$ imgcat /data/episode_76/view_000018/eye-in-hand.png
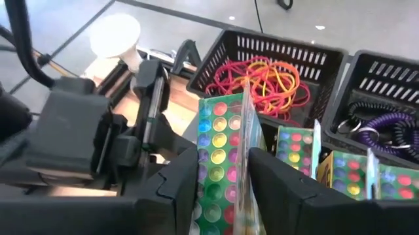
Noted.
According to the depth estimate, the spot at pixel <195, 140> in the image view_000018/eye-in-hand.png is 27.7 cm from the camera.
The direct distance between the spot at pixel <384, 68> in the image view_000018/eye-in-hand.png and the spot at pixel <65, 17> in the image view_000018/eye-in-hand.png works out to 307.2 cm.
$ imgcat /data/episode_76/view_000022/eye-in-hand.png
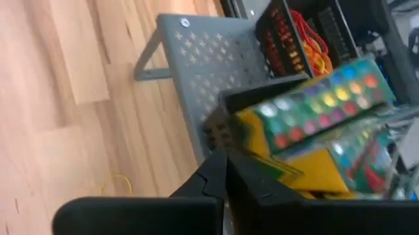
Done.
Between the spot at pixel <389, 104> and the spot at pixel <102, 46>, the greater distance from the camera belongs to the spot at pixel <102, 46>.
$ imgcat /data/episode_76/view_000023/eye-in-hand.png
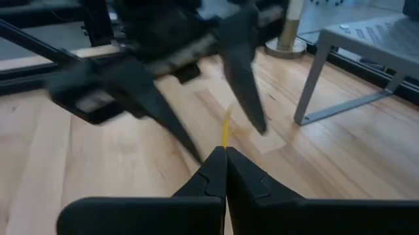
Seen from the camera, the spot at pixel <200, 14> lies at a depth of 15.2 cm.
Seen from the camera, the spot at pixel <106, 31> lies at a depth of 82.0 cm.
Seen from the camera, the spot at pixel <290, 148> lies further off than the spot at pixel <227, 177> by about 19.3 cm.
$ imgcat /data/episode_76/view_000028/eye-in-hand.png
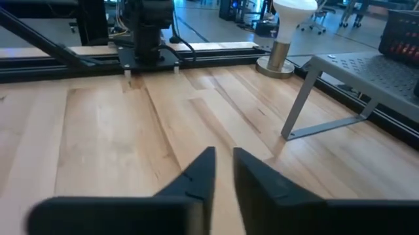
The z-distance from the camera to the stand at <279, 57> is 52.3 cm.
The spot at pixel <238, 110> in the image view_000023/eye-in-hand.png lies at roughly 34.3 cm from the camera.
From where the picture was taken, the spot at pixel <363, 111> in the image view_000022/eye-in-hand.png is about 13.3 cm away.
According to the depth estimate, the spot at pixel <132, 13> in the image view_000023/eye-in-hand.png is 14.5 cm from the camera.
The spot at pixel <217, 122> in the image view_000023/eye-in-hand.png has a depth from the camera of 32.0 cm.
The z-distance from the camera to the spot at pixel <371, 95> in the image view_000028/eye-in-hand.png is 21.1 cm.
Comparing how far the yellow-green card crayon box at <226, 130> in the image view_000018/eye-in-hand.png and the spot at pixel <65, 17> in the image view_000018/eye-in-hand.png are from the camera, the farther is the spot at pixel <65, 17> in the image view_000018/eye-in-hand.png.
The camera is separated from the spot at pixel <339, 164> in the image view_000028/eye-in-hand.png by 30.9 cm.
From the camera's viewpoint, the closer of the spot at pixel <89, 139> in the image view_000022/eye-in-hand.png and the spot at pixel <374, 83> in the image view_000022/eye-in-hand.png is the spot at pixel <374, 83> in the image view_000022/eye-in-hand.png.
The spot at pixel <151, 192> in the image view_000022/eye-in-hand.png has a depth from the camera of 28.5 cm.
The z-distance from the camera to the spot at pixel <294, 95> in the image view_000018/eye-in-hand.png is 25.4 cm.
